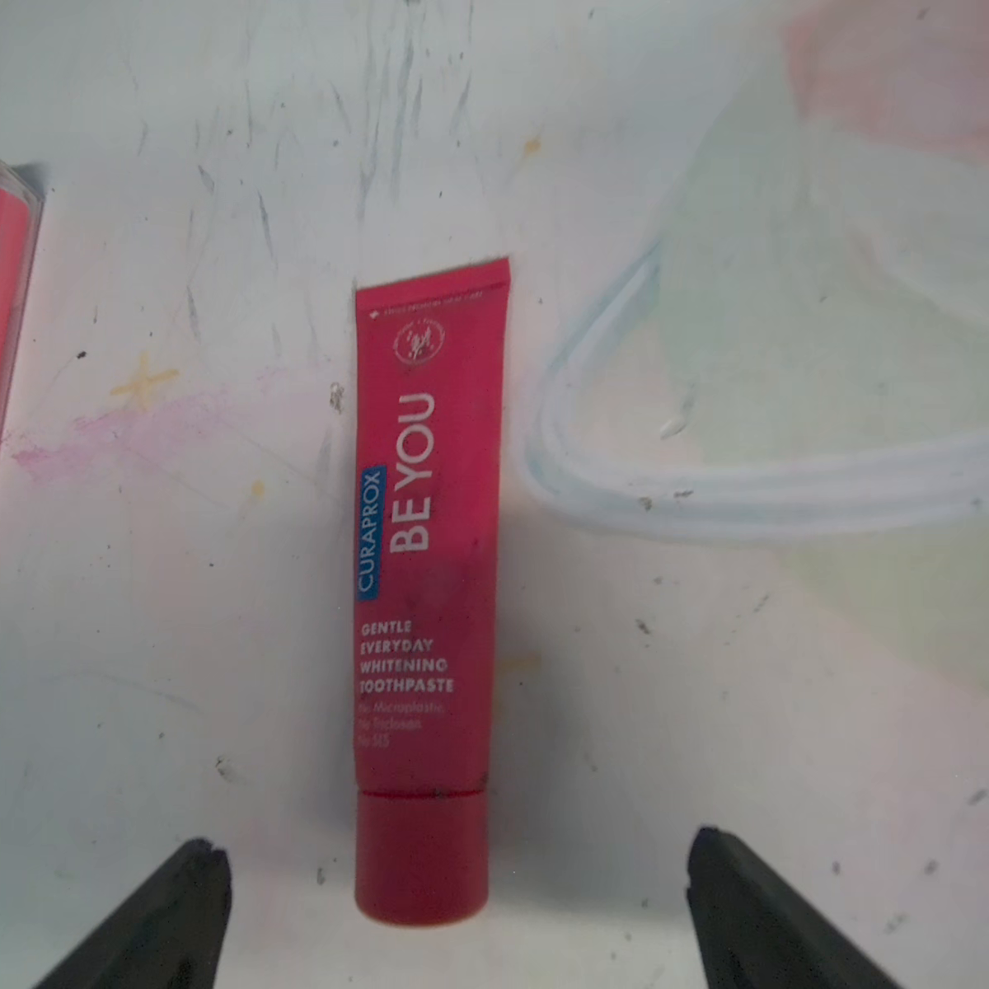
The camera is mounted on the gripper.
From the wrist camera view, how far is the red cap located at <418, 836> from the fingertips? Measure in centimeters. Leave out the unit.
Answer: 2.4
